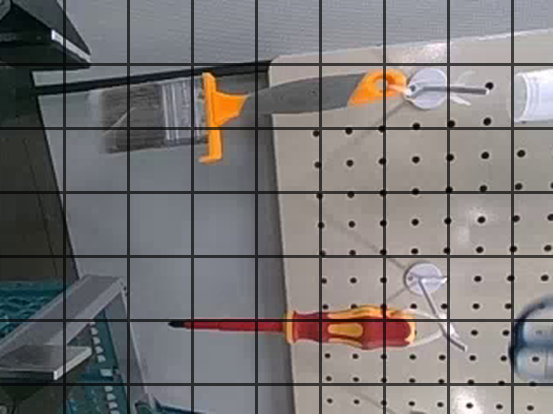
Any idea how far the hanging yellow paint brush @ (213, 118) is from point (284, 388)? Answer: 13.3 inches
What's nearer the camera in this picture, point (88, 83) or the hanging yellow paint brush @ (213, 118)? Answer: the hanging yellow paint brush @ (213, 118)
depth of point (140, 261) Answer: 17.1 inches
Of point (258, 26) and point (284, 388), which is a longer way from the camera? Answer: point (284, 388)
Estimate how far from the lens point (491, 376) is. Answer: 14.8 inches
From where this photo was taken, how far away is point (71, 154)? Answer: 16.1 inches
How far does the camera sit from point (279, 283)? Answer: 16.3 inches
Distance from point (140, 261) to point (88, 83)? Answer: 7.8 inches
